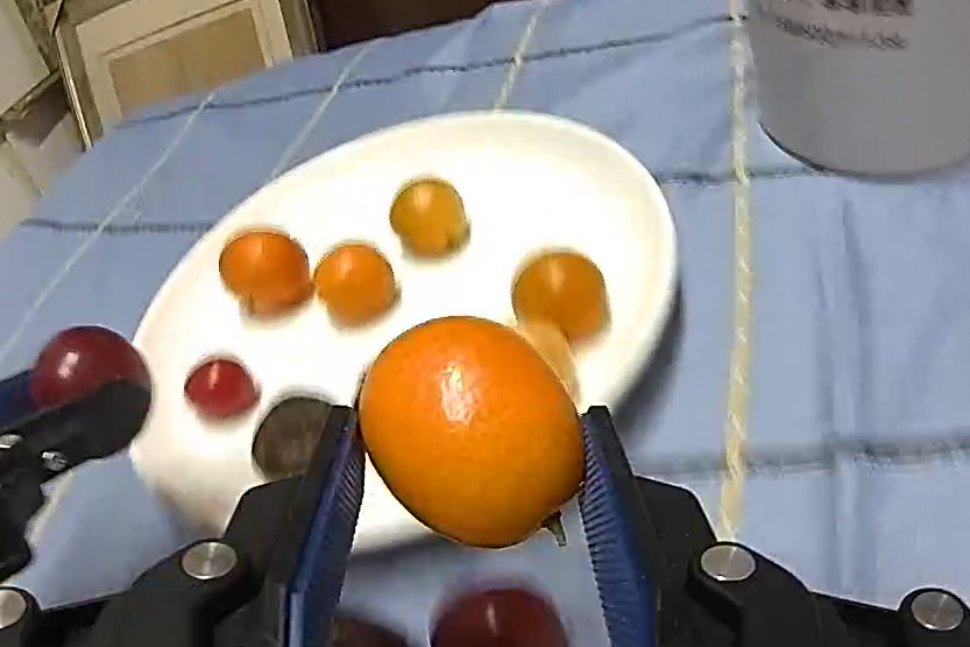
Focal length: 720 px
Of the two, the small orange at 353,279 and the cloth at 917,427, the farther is the small orange.
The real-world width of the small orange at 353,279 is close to 35 millimetres.
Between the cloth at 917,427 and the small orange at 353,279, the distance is 240 millimetres.
